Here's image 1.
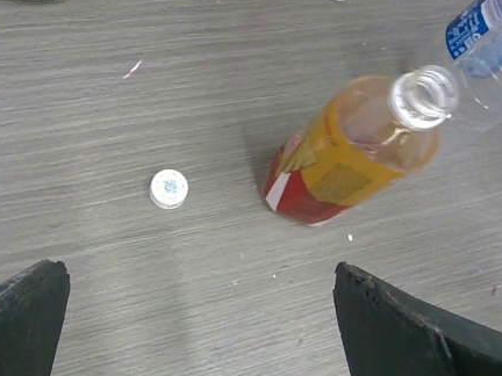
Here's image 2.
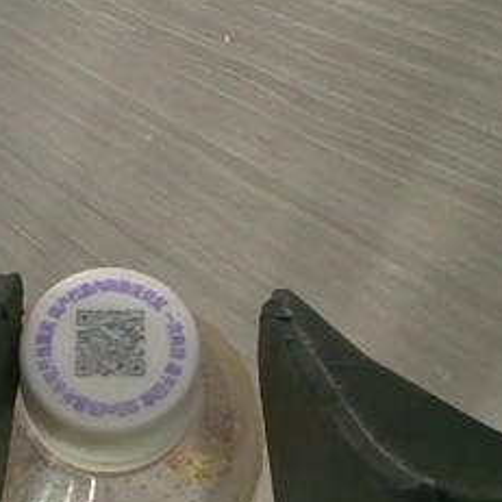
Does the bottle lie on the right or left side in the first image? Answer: right
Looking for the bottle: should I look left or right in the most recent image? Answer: left
